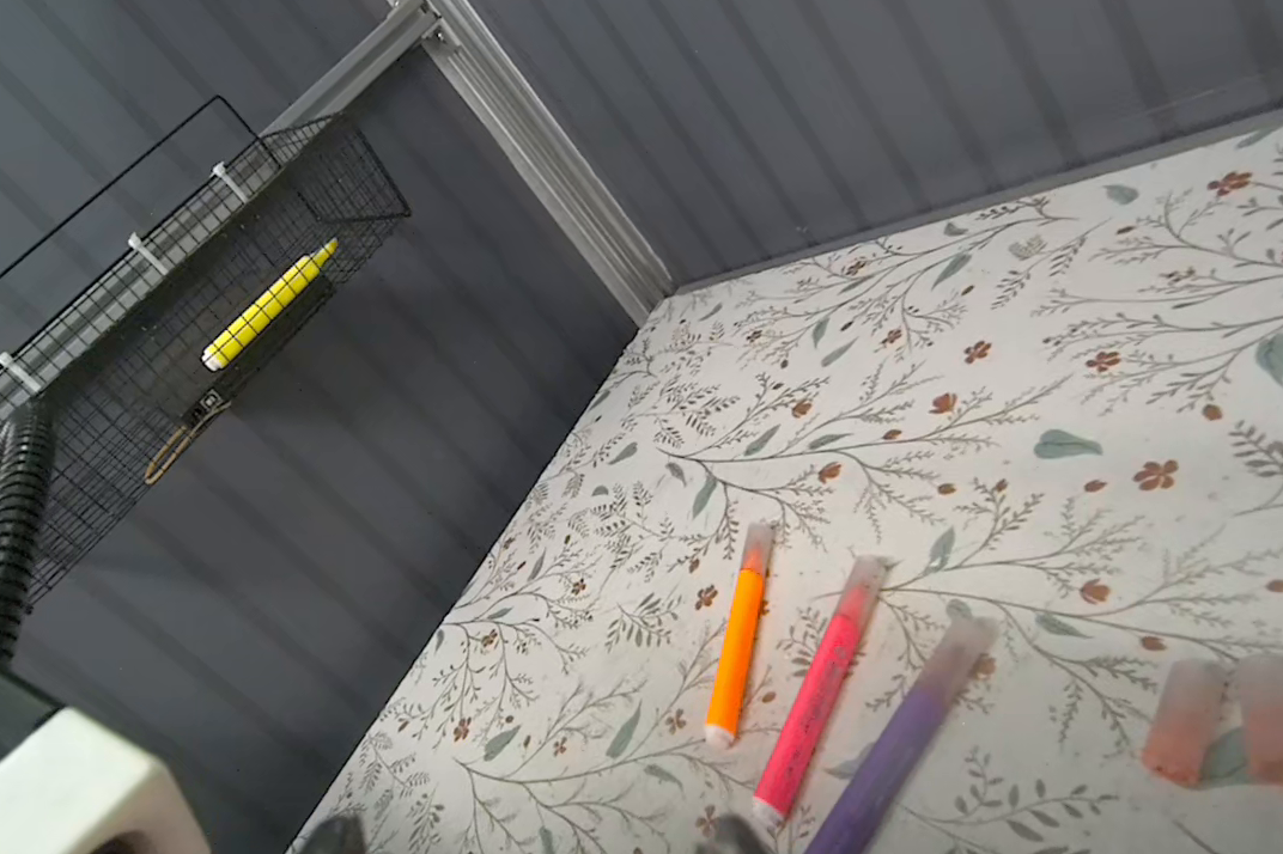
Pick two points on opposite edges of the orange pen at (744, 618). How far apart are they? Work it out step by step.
Physical size ≈ 13.0 cm
Opposite edges: (718, 743), (765, 525)
Size in pixels = sqrt((765 - 718)^2 + (743 - 525)^2) = 223 px
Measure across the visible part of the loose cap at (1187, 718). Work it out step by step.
Physical size ≈ 4.1 cm
Opposite edges: (1167, 780), (1206, 660)
Size in pixels = sqrt((1206 - 1167)^2 + (780 - 660)^2) = 126 px
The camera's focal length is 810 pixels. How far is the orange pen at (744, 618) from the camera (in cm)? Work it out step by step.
Depth = focal length * physical size / size in pixels = 810 * 13.0 / 223 = 47.2 cm
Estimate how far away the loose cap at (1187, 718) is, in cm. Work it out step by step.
Depth = focal length * physical size / size in pixels = 810 * 4.1 / 126 = 26.4 cm
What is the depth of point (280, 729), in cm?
68.3
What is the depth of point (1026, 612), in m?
0.348
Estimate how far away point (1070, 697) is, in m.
0.312
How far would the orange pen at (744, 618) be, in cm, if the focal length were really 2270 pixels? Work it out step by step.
Depth = focal length * physical size / size in pixels = 2270 * 13.0 / 223 = 132.3 cm
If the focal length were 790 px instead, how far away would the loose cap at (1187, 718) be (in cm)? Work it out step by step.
Depth = focal length * physical size / size in pixels = 790 * 4.1 / 126 = 25.7 cm
